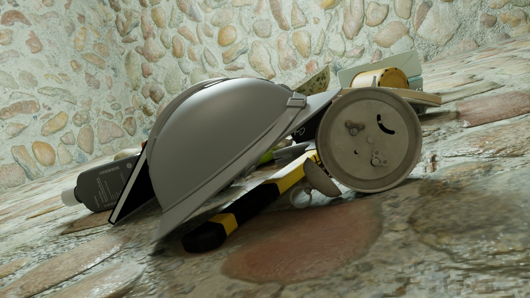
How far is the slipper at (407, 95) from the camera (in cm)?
75.3
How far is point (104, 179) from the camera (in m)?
0.689
